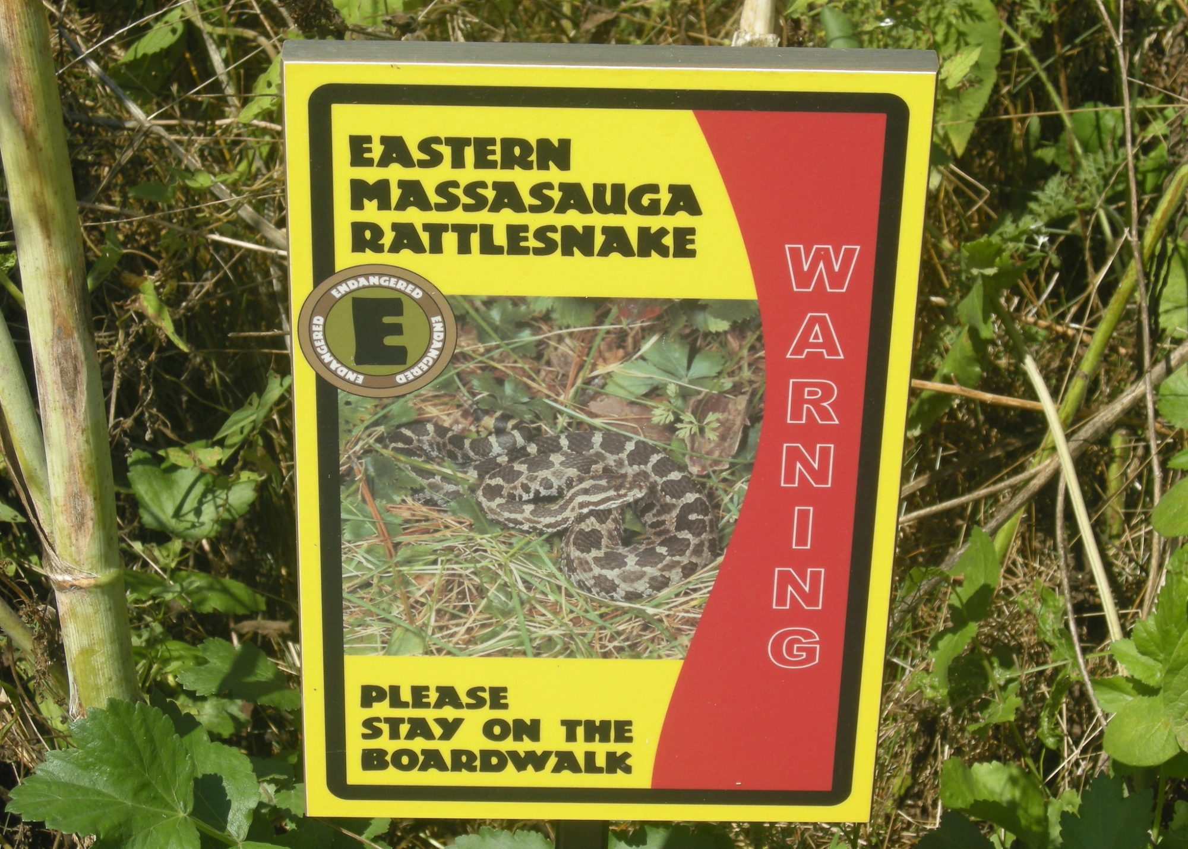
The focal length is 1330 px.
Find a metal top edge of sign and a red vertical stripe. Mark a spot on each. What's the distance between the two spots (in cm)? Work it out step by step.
Metal top edge of sign: pixel (610, 54), depth ≈ 58.9 cm
Red vertical stripe: pixel (742, 611), depth ≈ 65.8 cm
Offset across the image ≈ 26.5 cm
Depth offset = 65.8 - 58.9 = 6.9 cm
Distance = √(offset across the image² + depth offset²) = √(26.5² + 6.9²) = 27.4 cm
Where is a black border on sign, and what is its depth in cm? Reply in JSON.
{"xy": [867, 434], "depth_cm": 63.3}
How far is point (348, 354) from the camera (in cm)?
61.5
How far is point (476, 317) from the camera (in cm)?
61.4
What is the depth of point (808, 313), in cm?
61.9
